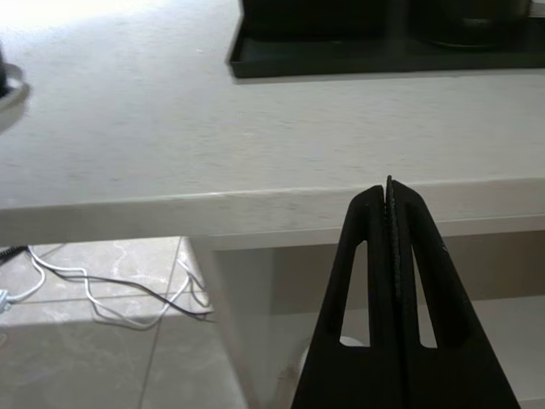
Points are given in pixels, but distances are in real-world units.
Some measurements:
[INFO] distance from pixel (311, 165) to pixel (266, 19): 0.243 m
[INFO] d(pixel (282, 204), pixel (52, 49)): 0.322 m
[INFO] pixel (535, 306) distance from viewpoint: 0.679 m
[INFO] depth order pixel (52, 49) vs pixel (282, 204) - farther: pixel (52, 49)
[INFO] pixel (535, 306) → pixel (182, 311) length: 0.953 m
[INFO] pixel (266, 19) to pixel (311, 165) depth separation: 0.170 m
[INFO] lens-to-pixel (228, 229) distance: 0.346 m
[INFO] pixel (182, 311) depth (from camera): 1.356 m
